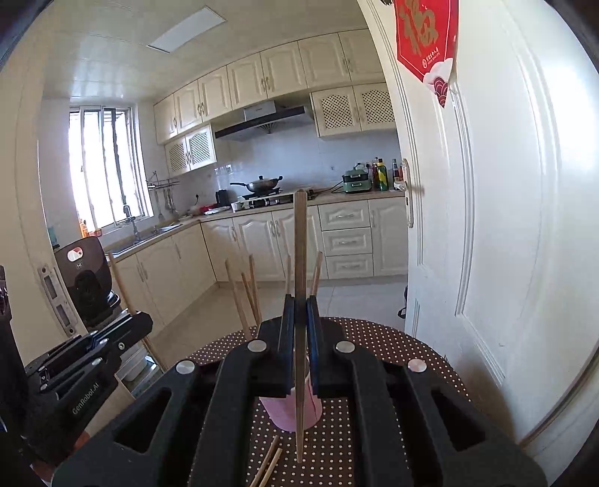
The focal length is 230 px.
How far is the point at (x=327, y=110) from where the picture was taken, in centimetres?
About 169.0 cm.
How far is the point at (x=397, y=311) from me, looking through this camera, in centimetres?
The point at (x=397, y=311) sits about 146.1 cm away.
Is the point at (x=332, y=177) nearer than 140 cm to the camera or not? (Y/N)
N
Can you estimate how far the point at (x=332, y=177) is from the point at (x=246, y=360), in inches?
Roughly 85.8 in.
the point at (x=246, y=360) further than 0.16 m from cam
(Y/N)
N
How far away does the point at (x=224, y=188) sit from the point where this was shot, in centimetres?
The point at (x=224, y=188) sits about 241.6 cm away.
